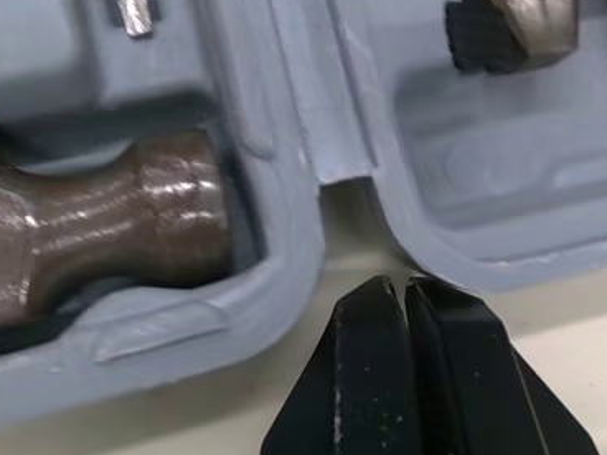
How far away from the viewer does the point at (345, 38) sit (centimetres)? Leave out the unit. 8.6
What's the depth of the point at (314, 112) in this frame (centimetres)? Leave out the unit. 8.5
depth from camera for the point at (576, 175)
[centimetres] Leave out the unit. 10.3
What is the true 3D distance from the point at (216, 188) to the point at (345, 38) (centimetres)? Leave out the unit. 2.6
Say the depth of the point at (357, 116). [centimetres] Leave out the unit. 8.6
